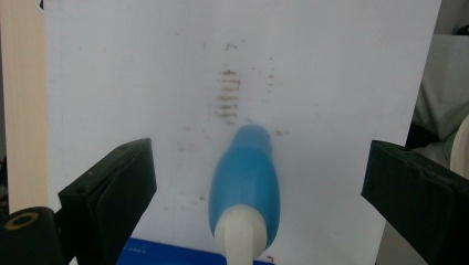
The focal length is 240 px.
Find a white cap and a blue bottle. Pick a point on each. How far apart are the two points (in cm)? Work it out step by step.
White cap: pixel (240, 229), depth ≈ 14.2 cm
Blue bottle: pixel (245, 194), depth ≈ 15.9 cm
Difference across the image ≈ 1.6 cm
Depth difference = 15.9 - 14.2 = 1.7 cm
Straight-line distance = √(difference across the image² + depth difference²) = √(1.6² + 1.7²) = 2.3 cm
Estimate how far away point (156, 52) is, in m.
0.321
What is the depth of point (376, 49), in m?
0.293
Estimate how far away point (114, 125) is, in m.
0.343
